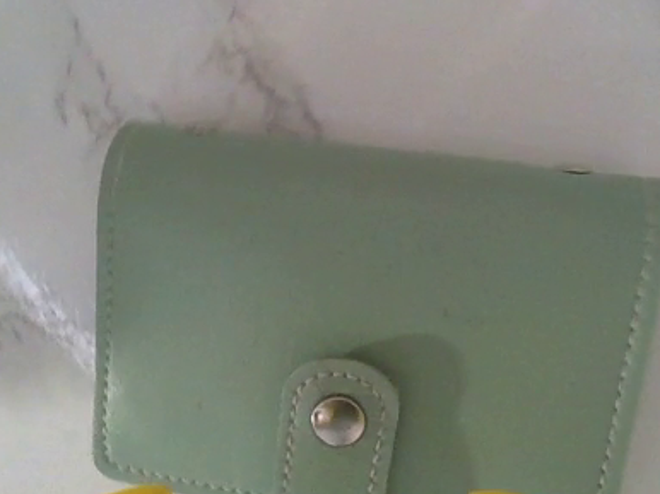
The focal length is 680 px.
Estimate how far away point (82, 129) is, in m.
0.154
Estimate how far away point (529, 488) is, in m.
0.124
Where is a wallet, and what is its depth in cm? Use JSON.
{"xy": [353, 337], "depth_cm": 12.4}
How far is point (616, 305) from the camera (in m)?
0.114
